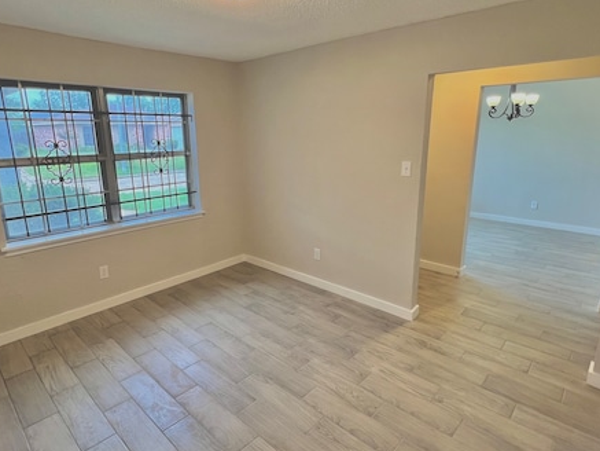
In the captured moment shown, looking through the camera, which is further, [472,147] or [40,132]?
[472,147]

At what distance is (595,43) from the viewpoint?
1.92m

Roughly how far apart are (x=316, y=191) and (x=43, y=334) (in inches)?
103

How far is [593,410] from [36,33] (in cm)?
438

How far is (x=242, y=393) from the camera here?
84.5 inches

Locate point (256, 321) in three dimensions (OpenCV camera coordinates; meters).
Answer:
(-0.38, 0.81, 2.95)

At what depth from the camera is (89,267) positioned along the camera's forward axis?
9.66ft

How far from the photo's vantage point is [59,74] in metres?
2.55

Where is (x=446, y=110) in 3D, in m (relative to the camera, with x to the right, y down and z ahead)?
(1.56, -1.23, 3.72)

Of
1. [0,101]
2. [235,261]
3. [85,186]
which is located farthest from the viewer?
[235,261]

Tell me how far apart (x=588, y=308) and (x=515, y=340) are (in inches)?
42.6

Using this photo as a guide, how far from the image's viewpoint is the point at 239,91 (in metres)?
3.81

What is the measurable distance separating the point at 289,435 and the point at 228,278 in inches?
84.7

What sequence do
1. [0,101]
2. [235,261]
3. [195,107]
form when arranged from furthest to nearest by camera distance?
1. [235,261]
2. [195,107]
3. [0,101]

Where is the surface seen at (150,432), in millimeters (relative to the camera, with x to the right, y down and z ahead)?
(-818, 1118, 1865)

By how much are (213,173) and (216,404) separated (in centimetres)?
241

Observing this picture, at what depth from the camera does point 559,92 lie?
558 cm

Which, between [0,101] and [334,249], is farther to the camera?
[334,249]

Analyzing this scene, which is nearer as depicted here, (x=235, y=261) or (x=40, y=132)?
(x=40, y=132)

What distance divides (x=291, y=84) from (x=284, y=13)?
1.15 metres

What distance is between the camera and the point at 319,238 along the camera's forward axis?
3.51m

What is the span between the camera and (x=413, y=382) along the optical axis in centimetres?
227

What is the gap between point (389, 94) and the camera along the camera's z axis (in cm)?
273
